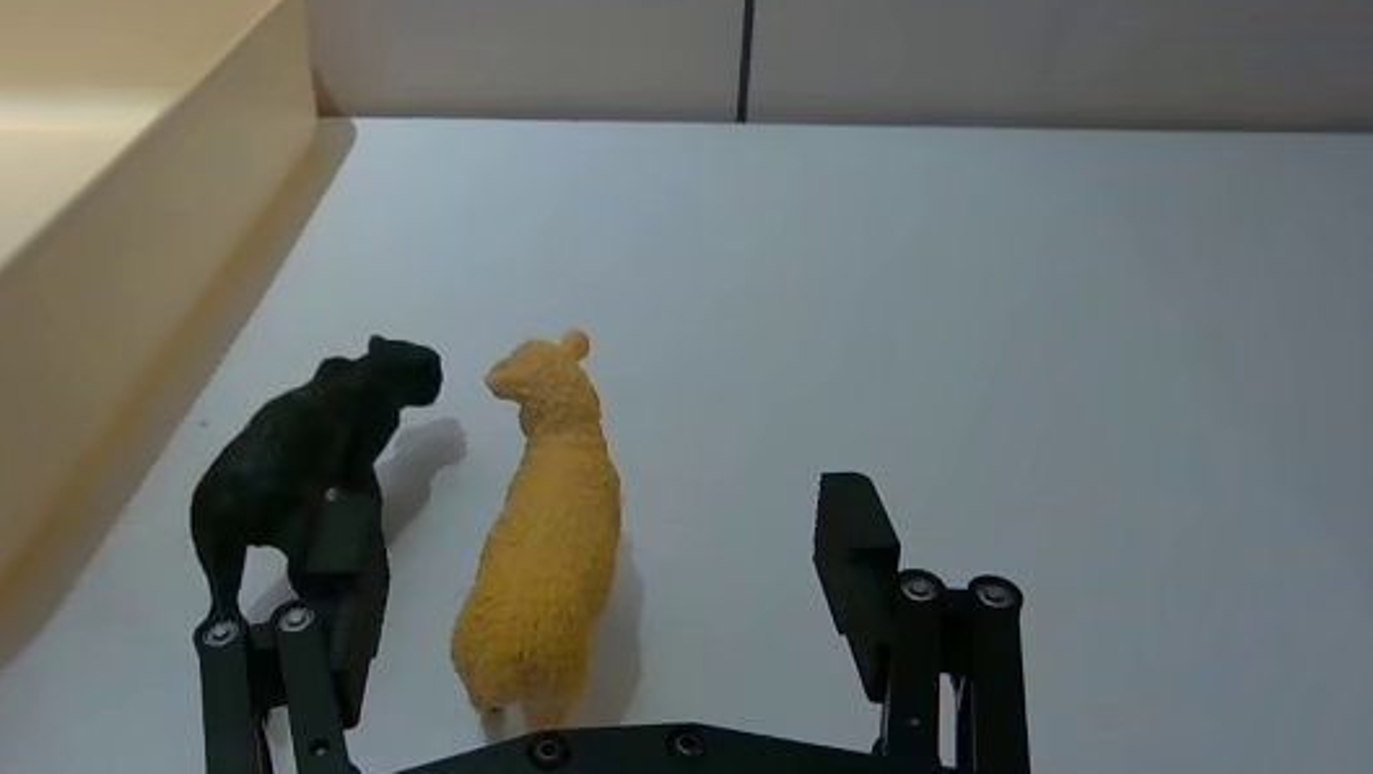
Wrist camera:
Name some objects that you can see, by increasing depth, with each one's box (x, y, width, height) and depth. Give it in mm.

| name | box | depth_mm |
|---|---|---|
| yellow animal figurine | [452, 330, 168, 397] | 192 |
| black animal figurine | [189, 335, 255, 286] | 229 |

